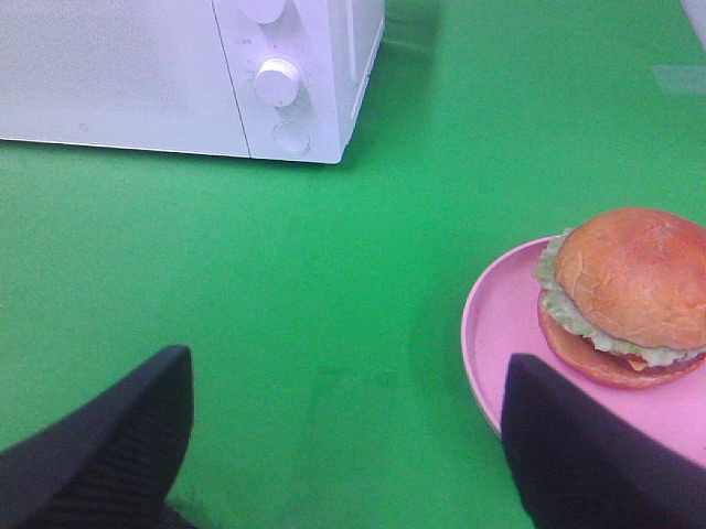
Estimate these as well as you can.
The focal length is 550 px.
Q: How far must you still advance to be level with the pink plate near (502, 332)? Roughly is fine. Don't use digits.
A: Nine inches
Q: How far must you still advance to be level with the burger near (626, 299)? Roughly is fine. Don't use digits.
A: Seven inches
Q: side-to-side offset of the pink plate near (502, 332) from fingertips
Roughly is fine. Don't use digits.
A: Four inches right
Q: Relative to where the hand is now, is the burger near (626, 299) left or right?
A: Right
